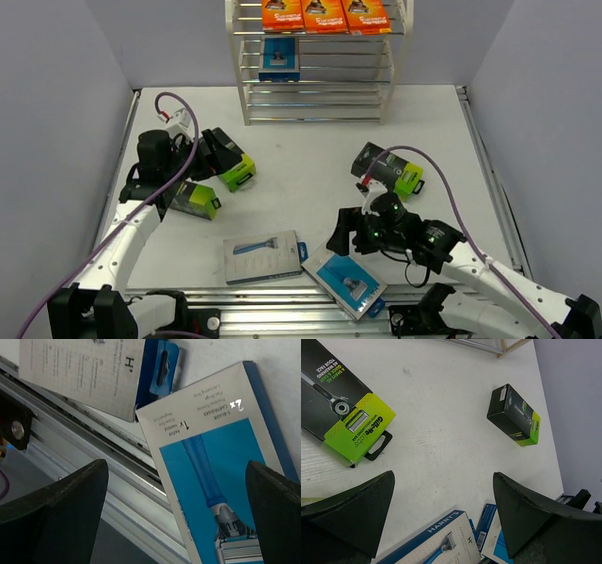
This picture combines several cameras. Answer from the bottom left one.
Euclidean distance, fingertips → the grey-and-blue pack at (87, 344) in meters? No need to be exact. About 0.19 m
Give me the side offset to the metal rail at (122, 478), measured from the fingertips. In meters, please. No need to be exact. Left 0.06 m
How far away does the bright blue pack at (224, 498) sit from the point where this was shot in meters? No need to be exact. About 0.23 m
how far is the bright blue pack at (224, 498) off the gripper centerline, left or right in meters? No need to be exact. Right 0.04 m
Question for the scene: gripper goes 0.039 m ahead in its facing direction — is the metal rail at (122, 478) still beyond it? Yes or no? Yes
